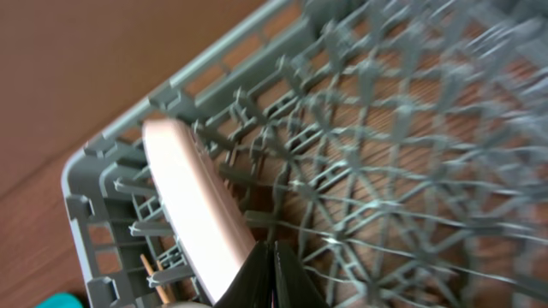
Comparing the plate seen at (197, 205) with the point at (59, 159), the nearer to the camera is the plate seen at (197, 205).
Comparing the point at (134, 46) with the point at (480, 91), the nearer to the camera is the point at (480, 91).
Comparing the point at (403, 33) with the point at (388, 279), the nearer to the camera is the point at (388, 279).
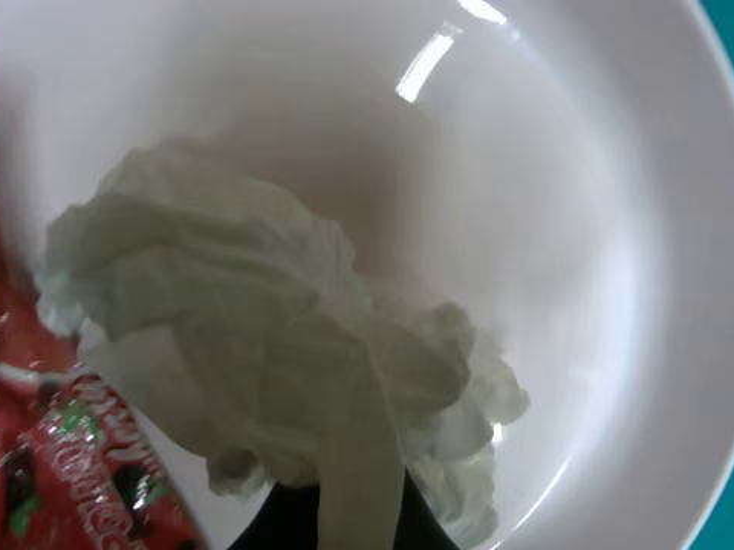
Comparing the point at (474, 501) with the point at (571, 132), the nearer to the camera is the point at (571, 132).
